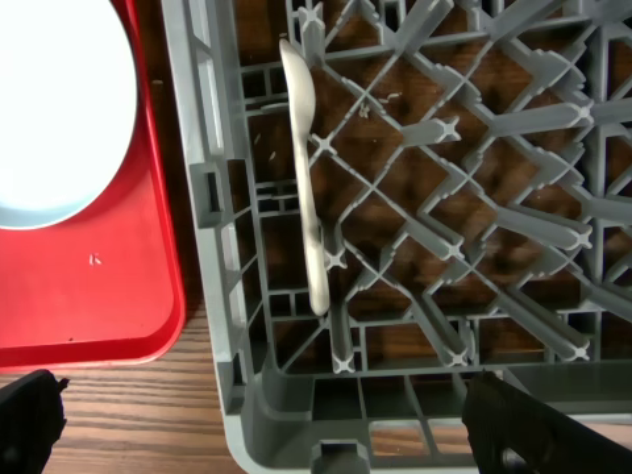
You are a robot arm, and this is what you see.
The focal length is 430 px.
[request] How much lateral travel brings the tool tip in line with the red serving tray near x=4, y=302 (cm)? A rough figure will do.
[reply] 20 cm left
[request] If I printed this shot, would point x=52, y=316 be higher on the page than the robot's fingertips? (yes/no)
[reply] yes
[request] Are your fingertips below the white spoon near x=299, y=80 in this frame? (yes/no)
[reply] yes
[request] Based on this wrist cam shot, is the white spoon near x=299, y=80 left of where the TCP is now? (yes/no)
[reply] no
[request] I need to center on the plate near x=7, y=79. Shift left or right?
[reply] left
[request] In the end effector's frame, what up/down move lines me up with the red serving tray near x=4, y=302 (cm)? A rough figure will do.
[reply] 11 cm down
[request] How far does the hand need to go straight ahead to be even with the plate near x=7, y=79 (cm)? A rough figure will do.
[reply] 24 cm
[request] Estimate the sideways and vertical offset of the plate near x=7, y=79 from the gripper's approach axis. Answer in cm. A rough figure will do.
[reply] 18 cm left; 5 cm up
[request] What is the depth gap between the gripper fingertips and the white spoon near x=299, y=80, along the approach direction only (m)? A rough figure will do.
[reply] 0.16 m
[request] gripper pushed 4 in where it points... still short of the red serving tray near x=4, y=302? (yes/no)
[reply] yes
